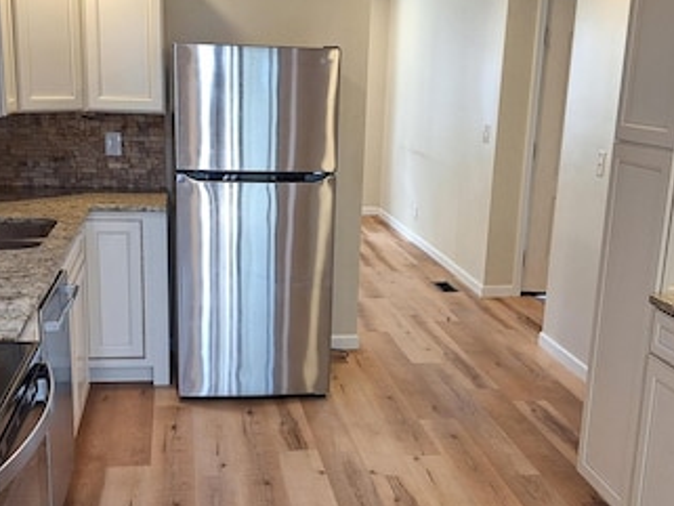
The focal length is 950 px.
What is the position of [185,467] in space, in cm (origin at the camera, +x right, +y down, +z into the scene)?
(-61, 87, 374)

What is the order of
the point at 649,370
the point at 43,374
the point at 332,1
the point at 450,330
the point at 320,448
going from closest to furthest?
the point at 43,374 → the point at 649,370 → the point at 320,448 → the point at 332,1 → the point at 450,330

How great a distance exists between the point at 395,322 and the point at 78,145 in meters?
2.29

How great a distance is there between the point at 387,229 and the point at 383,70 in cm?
161

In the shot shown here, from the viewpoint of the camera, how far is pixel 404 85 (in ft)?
29.7

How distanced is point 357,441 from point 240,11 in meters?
2.28

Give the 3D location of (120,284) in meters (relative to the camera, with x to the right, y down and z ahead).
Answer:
(-1.03, 0.15, 4.49)

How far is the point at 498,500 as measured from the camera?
3.56m

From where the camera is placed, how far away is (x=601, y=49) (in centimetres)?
502

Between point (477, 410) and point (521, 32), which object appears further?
point (521, 32)

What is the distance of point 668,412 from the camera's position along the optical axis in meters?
2.98

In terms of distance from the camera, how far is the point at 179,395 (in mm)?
4516

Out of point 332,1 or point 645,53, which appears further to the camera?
point 332,1

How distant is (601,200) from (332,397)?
1.72 metres

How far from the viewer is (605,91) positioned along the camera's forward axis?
4.95 meters

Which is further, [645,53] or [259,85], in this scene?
[259,85]

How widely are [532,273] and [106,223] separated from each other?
135 inches

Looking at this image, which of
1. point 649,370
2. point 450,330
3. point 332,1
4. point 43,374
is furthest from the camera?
point 450,330

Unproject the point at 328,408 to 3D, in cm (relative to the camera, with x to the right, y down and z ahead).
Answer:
(-4, 75, 449)

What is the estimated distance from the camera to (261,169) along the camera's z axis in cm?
437

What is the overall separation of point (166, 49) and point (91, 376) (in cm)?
169

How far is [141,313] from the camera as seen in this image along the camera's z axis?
4.56 m

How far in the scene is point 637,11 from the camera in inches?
130
